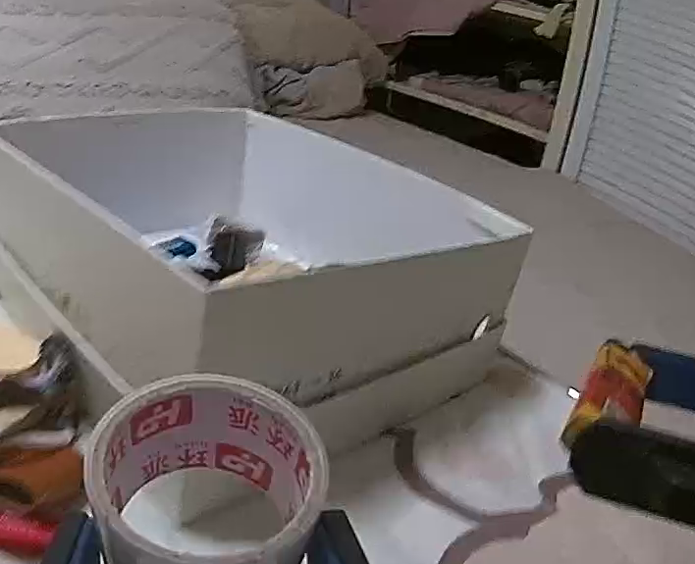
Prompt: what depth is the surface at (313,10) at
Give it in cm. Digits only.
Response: 133.4

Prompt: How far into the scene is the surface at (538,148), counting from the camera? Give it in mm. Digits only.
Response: 1305

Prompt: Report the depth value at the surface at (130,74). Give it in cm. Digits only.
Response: 82.2

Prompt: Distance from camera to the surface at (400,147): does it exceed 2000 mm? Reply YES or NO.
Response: NO

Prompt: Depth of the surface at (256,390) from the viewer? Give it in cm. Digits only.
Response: 11.8

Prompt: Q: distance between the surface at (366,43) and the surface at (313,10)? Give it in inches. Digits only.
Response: 6.0

